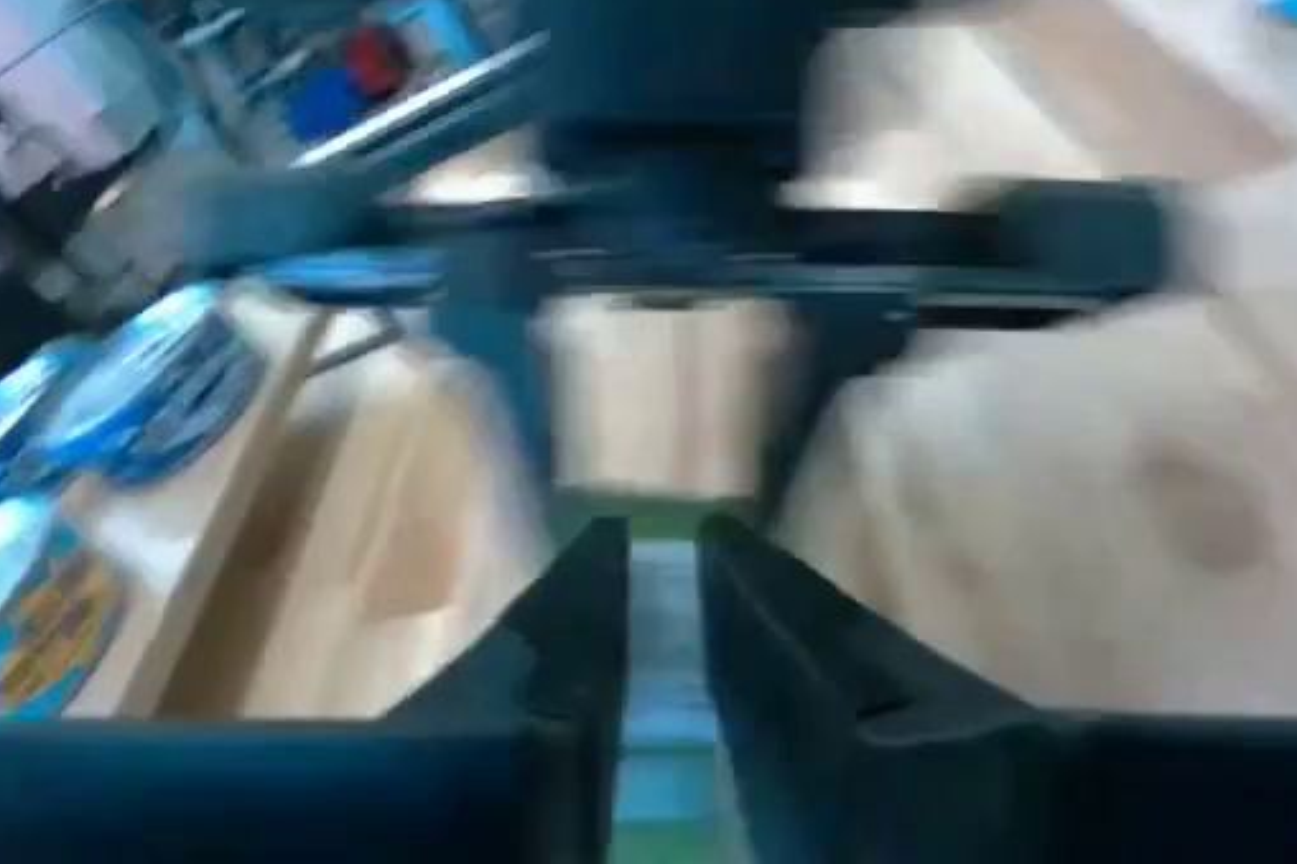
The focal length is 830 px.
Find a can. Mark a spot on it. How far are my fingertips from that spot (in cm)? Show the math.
Where the fingertips would meet: pixel (673, 557), depth: about 11.0 cm
Can: pixel (164, 391), depth: about 30.0 cm
Ahead = object depth - fingertip depth = 30.0 - 11.0 = 19.0 cm
Right of the fingertips: about -16.8 cm
Down from the fingertips: about -2.7 cm
Total distance = sqrt(ahead^2 + right^2 + down^2) = sqrt(19.0^2 + (-16.8)^2 + (-2.7)^2) = 25.5 cm
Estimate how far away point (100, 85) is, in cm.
392.4
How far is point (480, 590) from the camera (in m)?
0.257
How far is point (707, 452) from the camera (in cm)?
24.6
